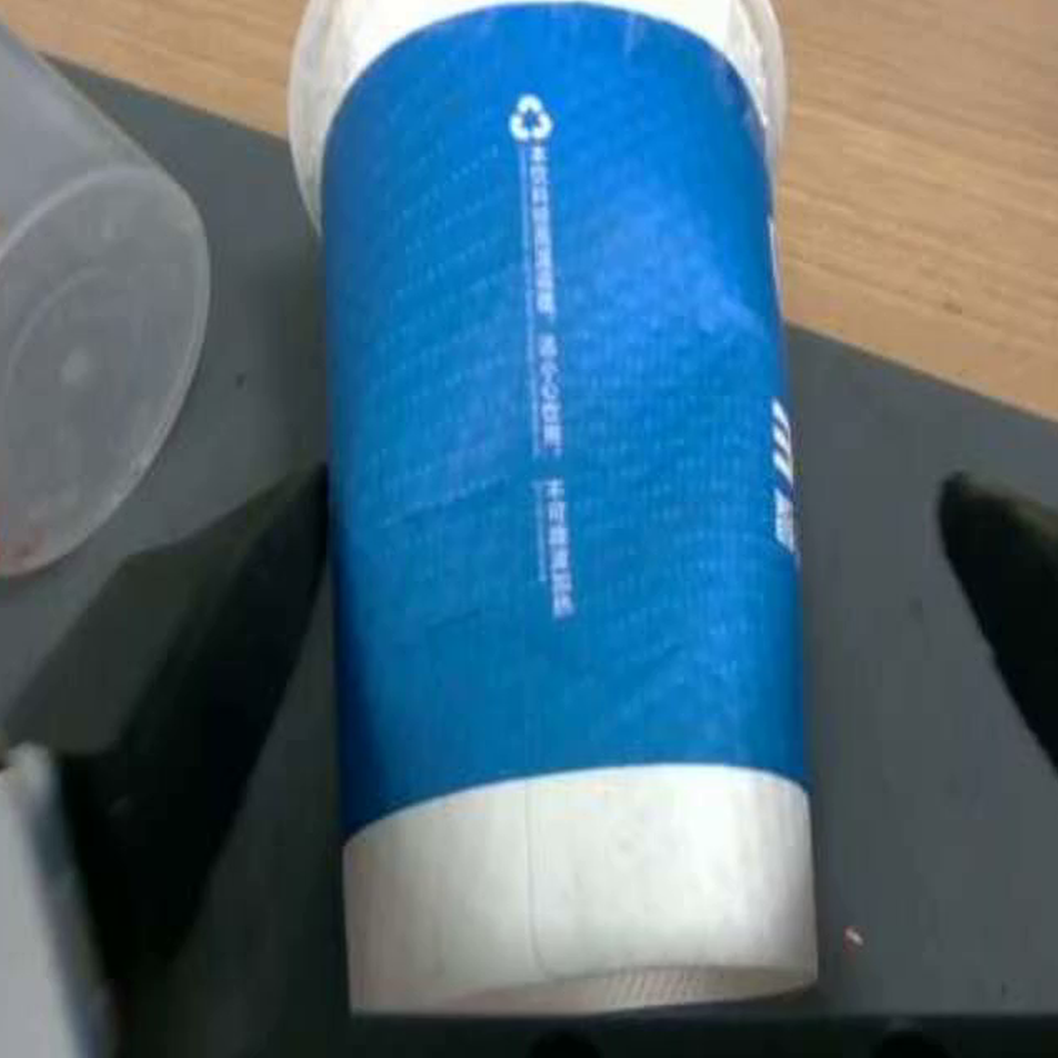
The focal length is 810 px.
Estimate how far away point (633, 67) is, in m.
0.11
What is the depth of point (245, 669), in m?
0.10
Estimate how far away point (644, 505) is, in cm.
9.6
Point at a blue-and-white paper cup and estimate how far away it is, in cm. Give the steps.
Position in the image: (540, 83)
Edges: (333, 445), (788, 428)
Apparent span = √((788 - 333)² + (445 - 428)²) = 455 px
True span ≈ 6.4 cm
Distance from the camera = focal length × true span / apparent span = 810 × 6.4 / 455 = 11.4 cm
